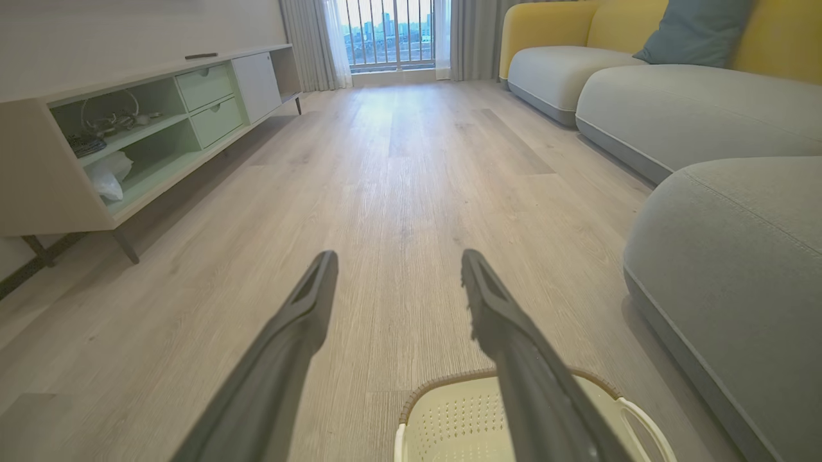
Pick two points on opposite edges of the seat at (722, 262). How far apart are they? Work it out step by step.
Real size ~ 41.0 cm
Opposite edges: (722, 160), (722, 426)
Size in pixels = 426 - 160 = 266 px
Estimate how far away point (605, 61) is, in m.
1.63
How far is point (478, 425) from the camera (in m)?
0.48
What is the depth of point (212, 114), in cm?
132.7
